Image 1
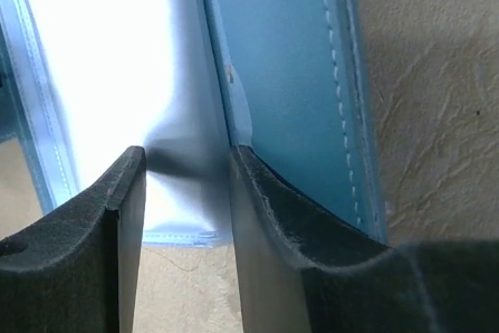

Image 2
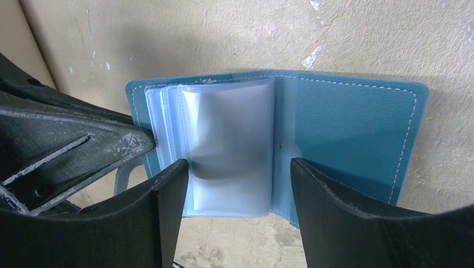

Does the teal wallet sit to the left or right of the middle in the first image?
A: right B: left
B
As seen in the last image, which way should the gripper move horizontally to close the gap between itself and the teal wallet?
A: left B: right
B
